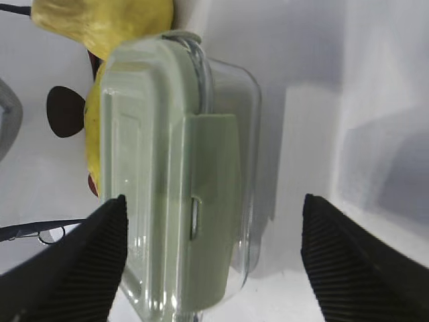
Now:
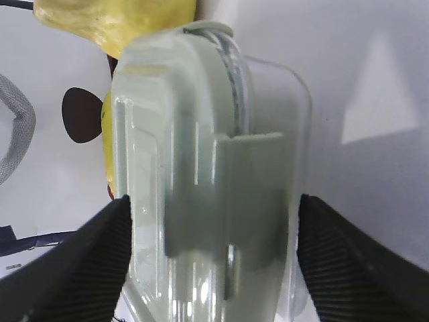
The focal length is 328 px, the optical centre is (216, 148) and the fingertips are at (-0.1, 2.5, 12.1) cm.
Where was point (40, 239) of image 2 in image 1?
[21, 228]
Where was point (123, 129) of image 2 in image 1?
[110, 116]
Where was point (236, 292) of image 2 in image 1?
[199, 235]
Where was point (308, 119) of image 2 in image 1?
[258, 109]
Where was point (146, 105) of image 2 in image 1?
[131, 95]
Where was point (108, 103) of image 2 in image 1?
[92, 98]
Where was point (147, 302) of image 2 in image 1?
[128, 260]
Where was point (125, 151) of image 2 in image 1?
[110, 133]
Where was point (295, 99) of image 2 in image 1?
[248, 93]
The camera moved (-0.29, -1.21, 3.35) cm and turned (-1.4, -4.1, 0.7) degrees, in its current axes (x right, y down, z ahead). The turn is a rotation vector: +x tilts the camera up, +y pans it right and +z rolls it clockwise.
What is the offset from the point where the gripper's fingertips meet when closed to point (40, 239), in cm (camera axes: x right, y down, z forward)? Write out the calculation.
Same point in image 1: (21, 228)
Lens distortion: small
With the camera's turn undone = (21, 228) rotated by (1.4, 4.1, -0.7) degrees = (53, 219)
Shift in y = 219 - 239 = -20 px
Pixels from centre = 219 - 148 = 71 px
Depth = (focal length * move down - pixels from centre * move ahead) / shift = (328 * (-1.21) - 71 * 3.35) / (-20) = (-396.88 - 237.85) / (-20) = -634.73 / (-20) = 31.7 cm
Right of the camera ≈ -16.7 cm
Down from the camera ≈ 8.7 cm
From the fingertips = (right, down, depth) - fingertips = (-16.7, 8.7, 31.7) - (-0.1, 2.5, 12.1) = (-16.6, 6.2, 19.6) cm
Between the fingers? no
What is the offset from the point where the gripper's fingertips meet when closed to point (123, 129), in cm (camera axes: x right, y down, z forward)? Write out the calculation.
Same point in image 1: (110, 116)
Lens distortion: small
With the camera's turn undone = (110, 116) rotated by (1.4, 4.1, -0.7) degrees = (135, 110)
Shift in y = 110 - 129 = -19 px
Pixels from centre = 110 - 148 = -38 px
Depth = (focal length * move down - pixels from centre * move ahead) / shift = (328 * (-1.21) - (-38) * 3.35) / (-19) = (-396.88 - (-127.3)) / (-19) = -269.58 / (-19) = 14.2 cm
Right of the camera = (x - centre x) * depth / focal length = (123 - 216) * 14.2 / 328 = -4.0 cm
Down from the camera = (y - centre y) * depth / focal length = (129 - 148) * 14.2 / 328 = -0.8 cm
From the fingertips = (right, down, depth) - fingertips = (-4.0, -0.8, 14.2) - (-0.1, 2.5, 12.1) = (-3.9, -3.3, 2.1) cm
Between the fingers? no
